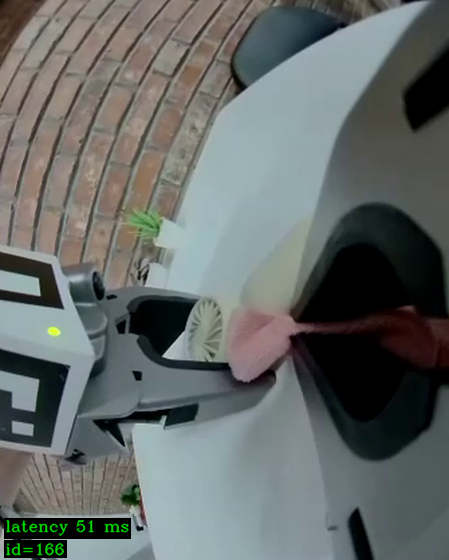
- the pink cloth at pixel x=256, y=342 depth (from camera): 0.116m
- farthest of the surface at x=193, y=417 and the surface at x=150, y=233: The surface at x=150, y=233
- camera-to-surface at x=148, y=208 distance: 0.441m
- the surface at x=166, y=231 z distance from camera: 0.366m
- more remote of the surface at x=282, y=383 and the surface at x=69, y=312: The surface at x=282, y=383
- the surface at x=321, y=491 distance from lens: 0.073m
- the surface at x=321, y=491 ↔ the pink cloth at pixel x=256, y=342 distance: 0.098m
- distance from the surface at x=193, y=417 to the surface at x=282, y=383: 0.066m
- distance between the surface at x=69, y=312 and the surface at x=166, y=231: 0.325m
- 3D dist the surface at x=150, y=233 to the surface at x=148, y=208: 0.108m
